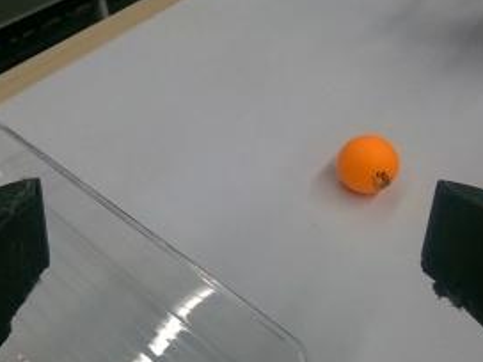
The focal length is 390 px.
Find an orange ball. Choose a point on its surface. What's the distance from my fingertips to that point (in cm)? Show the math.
Where the fingertips would meet: pixel (233, 192), depth ≈ 11.4 cm
Orange ball: pixel (368, 157), depth ≈ 25.7 cm
Forward = object depth - fingertip depth = 25.7 - 11.4 = 14.3 cm
Right of the fingertips ≈ 10.2 cm
Down from the fingertips ≈ -1.4 cm
Total distance = √(forward² + right² + down²) = √(14.3² + 10.2² + (-1.4)²) = 17.6 cm
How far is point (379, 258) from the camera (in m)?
0.244
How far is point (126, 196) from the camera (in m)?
0.302
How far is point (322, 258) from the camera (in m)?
0.248
